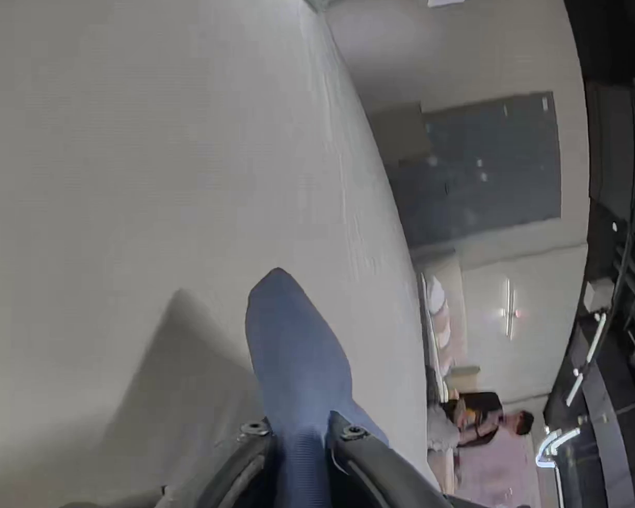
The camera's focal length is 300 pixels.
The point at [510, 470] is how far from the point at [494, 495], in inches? Roughly 29.0 inches in a straight line.
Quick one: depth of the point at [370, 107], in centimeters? I'd estimate 256.3 centimeters.
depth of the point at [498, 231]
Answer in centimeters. It's 298.1 centimeters away.
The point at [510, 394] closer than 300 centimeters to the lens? no
